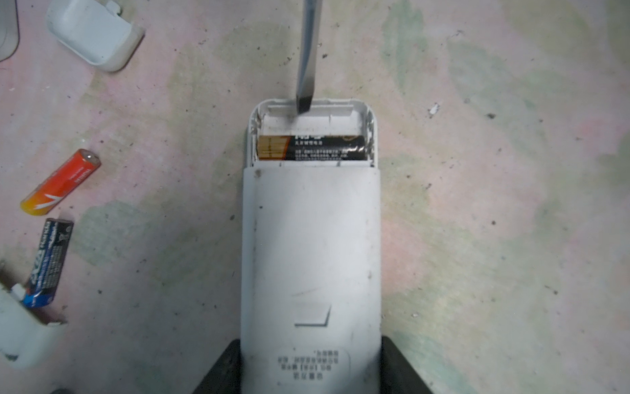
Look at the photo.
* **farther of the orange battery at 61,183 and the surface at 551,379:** the orange battery at 61,183
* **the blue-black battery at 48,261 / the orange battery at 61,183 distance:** 4 centimetres
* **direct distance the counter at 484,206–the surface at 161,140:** 16 centimetres
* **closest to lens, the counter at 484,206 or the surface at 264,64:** the counter at 484,206
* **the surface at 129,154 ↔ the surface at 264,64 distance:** 9 centimetres
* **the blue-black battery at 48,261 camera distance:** 11 centimetres
